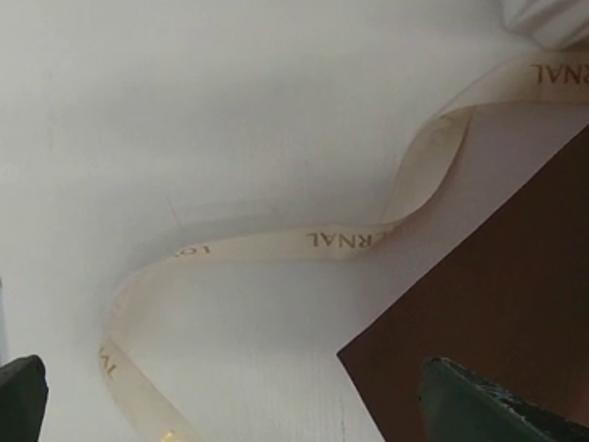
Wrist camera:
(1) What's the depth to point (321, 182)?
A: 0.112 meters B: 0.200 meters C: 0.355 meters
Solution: C: 0.355 meters
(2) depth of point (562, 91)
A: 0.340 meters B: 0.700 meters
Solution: A: 0.340 meters
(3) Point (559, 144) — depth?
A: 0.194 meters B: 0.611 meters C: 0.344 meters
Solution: C: 0.344 meters
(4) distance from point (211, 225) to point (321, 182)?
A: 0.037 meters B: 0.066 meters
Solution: B: 0.066 meters
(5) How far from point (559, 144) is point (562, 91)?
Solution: 0.026 meters
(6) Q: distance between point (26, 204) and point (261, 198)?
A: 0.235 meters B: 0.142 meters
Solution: B: 0.142 meters
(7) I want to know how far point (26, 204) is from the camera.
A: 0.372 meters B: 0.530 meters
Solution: A: 0.372 meters
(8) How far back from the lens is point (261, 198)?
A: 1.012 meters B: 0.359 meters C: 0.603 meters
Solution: B: 0.359 meters
